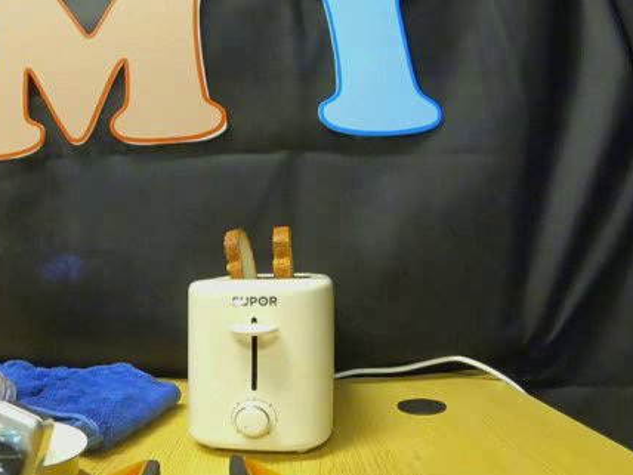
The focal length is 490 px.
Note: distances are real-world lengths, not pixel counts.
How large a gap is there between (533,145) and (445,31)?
21.6 cm

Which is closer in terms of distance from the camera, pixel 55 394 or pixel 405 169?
pixel 55 394

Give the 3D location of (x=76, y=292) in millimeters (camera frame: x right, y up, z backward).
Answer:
(-327, -85, -576)

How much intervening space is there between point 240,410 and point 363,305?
28.8cm

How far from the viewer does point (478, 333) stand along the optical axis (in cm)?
61.8

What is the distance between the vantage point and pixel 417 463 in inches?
13.87

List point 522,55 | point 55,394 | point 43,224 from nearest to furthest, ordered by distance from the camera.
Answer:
1. point 55,394
2. point 43,224
3. point 522,55

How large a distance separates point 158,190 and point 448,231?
1.252 ft

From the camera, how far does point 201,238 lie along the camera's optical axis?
1.932ft

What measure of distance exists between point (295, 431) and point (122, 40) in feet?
1.896

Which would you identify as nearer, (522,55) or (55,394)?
(55,394)

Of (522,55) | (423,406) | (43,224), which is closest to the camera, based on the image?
(423,406)

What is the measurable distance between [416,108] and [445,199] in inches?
5.46

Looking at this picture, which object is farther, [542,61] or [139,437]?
[542,61]

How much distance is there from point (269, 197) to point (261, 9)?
0.303 m

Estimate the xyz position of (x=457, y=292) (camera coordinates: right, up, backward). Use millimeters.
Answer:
(193, -79, -610)

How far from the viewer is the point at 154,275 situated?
585 mm

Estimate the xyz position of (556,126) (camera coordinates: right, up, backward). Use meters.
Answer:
(0.361, 0.182, -0.611)

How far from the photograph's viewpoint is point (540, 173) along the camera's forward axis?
610 mm

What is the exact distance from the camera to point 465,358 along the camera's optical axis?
0.618 meters

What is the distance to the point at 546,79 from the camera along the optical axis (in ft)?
2.001

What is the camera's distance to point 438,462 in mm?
351

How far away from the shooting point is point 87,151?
0.554m
